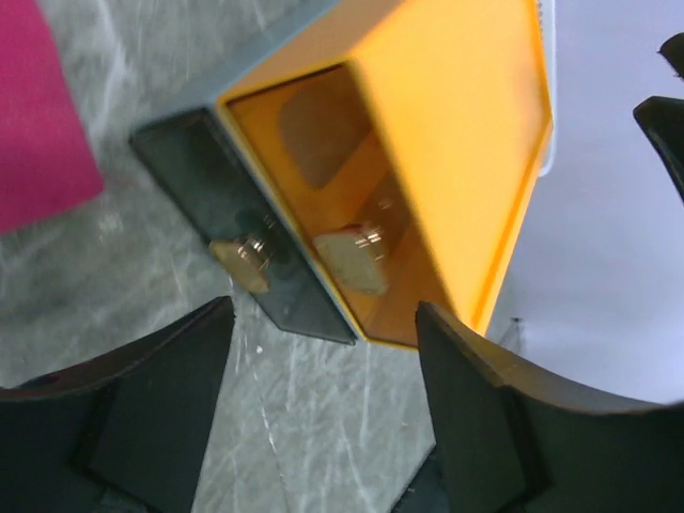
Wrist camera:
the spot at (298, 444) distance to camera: 33 centimeters.
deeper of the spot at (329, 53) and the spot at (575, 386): The spot at (329, 53).
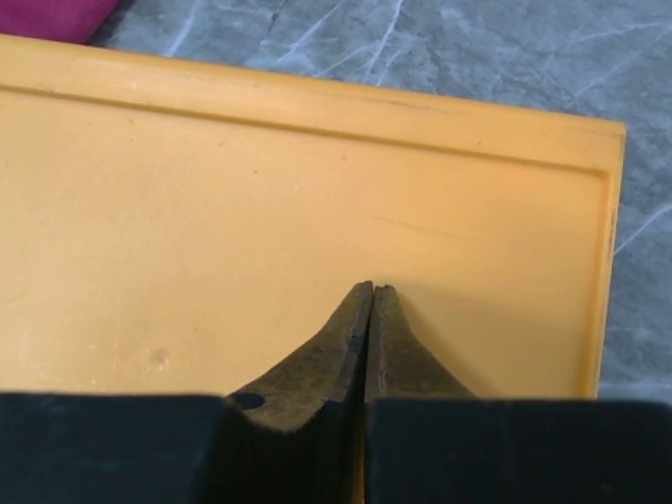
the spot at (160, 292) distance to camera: 16 centimeters.
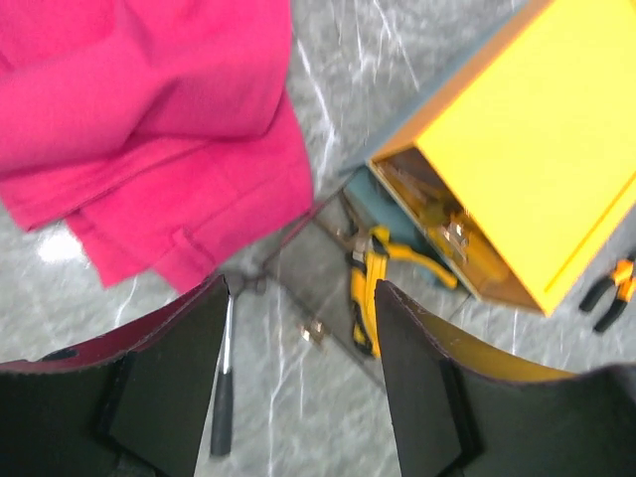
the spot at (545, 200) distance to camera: 28 centimeters.
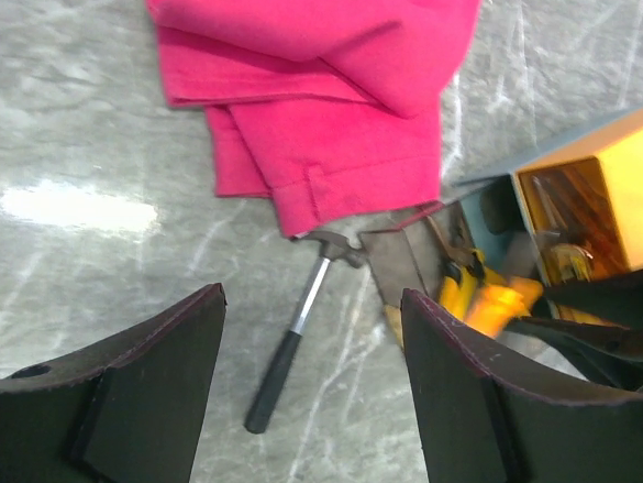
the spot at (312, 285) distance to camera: 35 centimeters.
